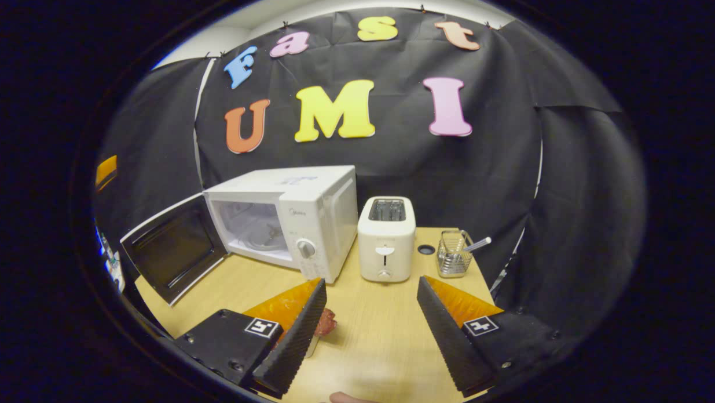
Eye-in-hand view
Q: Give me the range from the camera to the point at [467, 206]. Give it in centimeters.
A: Approximately 65.8 cm
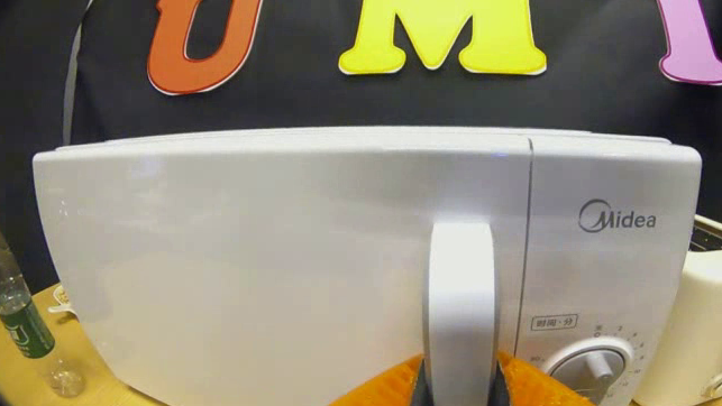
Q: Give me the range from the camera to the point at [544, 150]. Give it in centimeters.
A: Approximately 10.1 cm
